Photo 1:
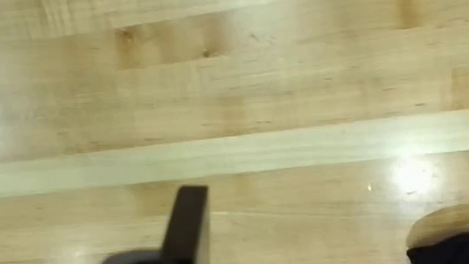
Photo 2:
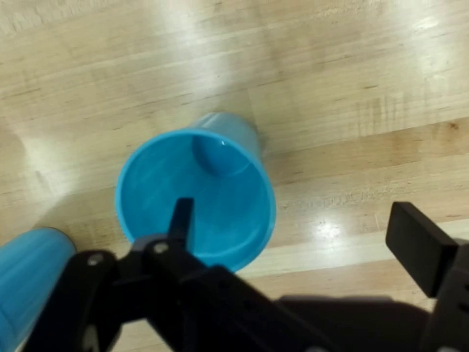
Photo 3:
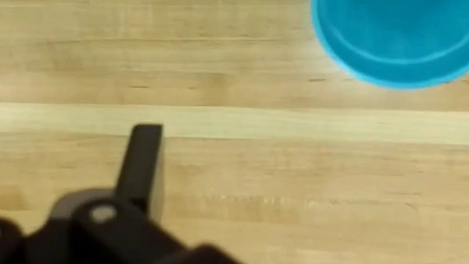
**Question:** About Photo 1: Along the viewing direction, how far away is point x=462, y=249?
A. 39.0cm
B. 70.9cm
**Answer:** A

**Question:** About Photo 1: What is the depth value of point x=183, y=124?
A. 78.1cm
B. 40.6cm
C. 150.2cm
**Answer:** B

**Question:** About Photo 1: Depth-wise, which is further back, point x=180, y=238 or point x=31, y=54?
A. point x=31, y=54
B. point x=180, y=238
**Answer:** A

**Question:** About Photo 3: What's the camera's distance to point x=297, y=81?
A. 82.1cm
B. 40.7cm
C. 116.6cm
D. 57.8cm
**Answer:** B

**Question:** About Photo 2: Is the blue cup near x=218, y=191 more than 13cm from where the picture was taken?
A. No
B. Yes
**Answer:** B

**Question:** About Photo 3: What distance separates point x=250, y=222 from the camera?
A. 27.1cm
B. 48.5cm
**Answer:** B

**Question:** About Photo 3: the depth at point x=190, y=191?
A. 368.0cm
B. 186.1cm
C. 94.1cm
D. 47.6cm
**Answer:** D

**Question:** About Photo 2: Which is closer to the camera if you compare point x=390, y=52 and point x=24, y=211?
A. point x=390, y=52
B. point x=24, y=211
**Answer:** A

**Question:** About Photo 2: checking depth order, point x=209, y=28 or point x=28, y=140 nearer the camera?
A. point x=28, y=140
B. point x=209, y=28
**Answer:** B

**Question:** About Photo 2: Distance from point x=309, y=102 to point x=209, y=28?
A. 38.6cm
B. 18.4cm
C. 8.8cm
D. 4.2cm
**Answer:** C

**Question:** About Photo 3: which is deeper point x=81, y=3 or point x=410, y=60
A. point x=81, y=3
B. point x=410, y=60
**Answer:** A

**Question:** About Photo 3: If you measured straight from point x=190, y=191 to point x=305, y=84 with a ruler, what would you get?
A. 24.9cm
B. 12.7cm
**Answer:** B

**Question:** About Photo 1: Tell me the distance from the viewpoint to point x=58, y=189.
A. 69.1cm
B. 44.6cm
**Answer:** B

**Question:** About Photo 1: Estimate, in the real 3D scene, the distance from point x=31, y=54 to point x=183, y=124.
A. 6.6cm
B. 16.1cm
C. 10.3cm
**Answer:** C

